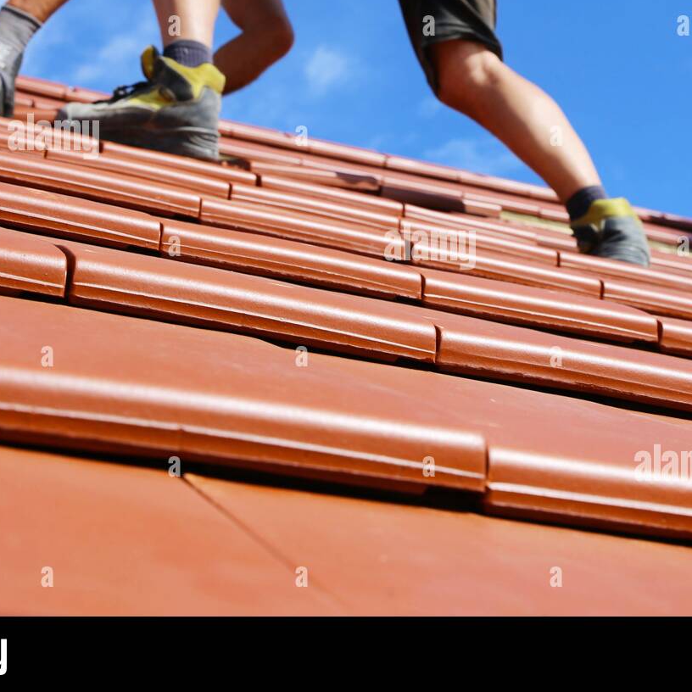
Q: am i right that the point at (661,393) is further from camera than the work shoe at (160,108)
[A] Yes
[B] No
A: B
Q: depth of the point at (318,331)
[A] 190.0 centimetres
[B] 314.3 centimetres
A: A
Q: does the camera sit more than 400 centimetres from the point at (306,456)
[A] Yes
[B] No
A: B
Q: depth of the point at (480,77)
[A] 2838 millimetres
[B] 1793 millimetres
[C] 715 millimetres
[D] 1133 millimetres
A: A
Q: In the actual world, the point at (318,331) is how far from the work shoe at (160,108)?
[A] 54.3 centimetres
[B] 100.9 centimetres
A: B
